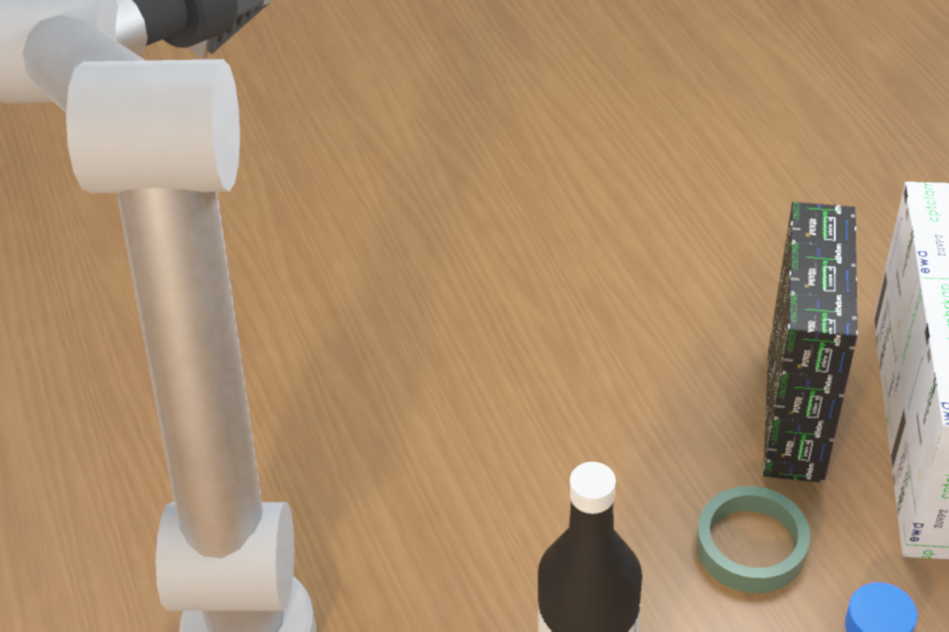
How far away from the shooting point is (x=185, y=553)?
1128 millimetres

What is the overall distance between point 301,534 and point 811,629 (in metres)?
0.45

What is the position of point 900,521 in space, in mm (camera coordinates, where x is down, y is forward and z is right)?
(182, 1307, 376)

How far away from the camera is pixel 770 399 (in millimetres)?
1350

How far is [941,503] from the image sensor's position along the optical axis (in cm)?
122.9

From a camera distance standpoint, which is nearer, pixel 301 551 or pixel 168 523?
pixel 168 523

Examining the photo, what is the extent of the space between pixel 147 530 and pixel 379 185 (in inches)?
19.47

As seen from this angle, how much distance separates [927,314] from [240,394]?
0.57 metres

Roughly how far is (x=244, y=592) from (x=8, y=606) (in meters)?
0.28

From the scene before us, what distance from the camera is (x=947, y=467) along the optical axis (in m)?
1.19

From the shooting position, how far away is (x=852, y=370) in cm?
143.6

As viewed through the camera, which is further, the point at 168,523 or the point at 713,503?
the point at 713,503

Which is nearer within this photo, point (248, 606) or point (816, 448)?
point (248, 606)

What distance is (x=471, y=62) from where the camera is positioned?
70.42 inches

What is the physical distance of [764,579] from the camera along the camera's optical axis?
4.120 ft

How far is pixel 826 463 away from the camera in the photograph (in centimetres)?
132.5

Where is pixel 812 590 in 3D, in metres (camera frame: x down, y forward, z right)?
(0.236, 1.272, 0.290)
